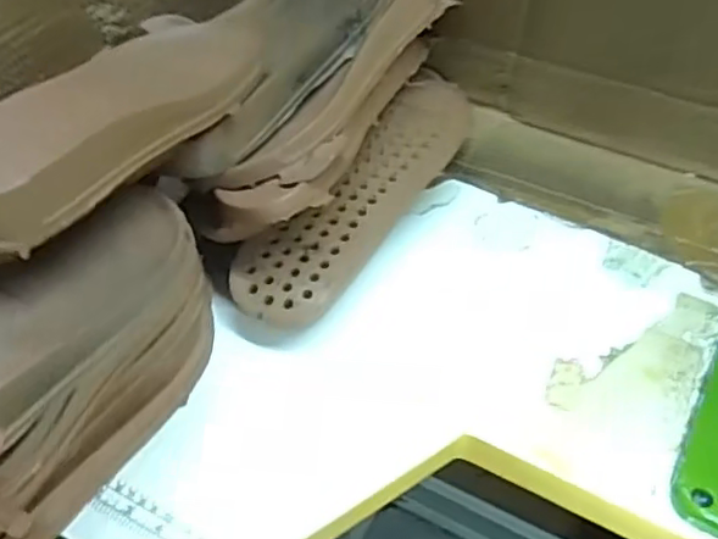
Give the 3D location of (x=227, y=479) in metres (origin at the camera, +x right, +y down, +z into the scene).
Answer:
(-0.116, 0.185, 0.628)

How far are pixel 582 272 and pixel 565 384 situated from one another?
0.396 feet

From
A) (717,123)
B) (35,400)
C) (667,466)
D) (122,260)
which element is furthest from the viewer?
(717,123)

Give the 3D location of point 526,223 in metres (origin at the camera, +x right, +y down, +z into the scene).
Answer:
(0.145, -0.038, 0.668)

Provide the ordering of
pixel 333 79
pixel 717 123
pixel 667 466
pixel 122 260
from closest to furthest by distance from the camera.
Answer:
1. pixel 122 260
2. pixel 667 466
3. pixel 333 79
4. pixel 717 123

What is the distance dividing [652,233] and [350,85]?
11.37 inches

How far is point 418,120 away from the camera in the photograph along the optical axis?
66.8 centimetres

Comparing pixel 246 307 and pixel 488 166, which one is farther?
pixel 488 166

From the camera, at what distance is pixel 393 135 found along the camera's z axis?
0.656 m

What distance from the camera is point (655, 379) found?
0.562 m

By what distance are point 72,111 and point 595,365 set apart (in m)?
0.414

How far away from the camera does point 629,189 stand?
691 mm

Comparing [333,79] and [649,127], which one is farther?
[649,127]

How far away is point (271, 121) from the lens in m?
0.563

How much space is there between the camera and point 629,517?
1.652 ft

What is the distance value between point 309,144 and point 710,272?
1.123 ft

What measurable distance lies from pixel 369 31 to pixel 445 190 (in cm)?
16.0

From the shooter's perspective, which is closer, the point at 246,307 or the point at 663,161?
the point at 246,307

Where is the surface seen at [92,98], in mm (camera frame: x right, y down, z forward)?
(-178, -113, 491)

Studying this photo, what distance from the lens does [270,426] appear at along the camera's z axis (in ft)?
2.128

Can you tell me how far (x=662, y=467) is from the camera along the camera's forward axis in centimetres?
51.6

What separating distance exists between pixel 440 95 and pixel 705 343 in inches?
11.98

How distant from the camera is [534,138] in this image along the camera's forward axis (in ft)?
2.378
